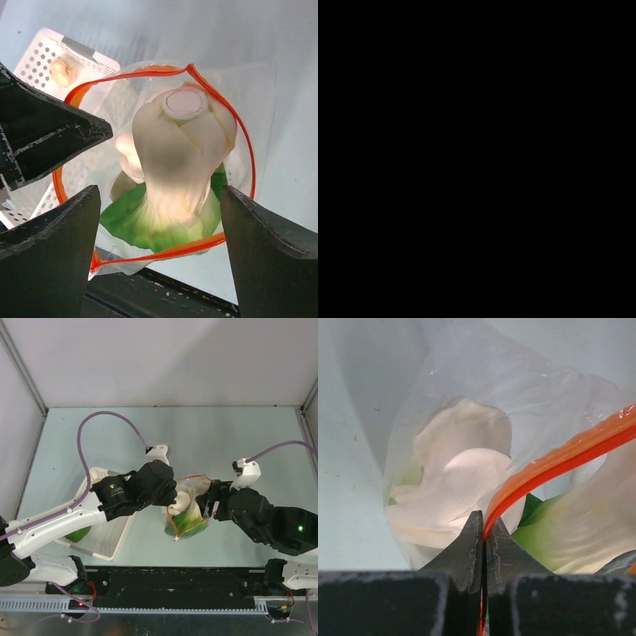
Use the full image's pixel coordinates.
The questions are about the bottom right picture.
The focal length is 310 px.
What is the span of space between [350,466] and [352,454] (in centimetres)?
1.3

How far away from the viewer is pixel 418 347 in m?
0.343

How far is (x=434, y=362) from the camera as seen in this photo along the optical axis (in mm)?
349

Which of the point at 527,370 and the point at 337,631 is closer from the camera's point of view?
the point at 337,631

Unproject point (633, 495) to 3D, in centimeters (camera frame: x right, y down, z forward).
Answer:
(6.8, 0.8, 13.0)

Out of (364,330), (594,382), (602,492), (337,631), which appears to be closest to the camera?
(337,631)

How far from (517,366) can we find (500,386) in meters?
0.035

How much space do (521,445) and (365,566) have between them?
0.227m

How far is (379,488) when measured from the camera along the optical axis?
33.5cm

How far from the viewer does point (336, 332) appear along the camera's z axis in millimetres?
316

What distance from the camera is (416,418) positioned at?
34.5 centimetres

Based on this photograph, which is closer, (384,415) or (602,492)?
(602,492)

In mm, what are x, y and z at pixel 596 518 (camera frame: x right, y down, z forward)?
(55, 19, 140)

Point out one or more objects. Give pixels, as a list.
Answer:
- zipper [586,443]

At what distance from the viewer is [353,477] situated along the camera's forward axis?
32.7cm

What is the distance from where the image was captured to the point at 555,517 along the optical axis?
0.499 feet

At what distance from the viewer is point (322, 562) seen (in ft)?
1.049

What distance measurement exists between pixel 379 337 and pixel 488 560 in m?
0.313
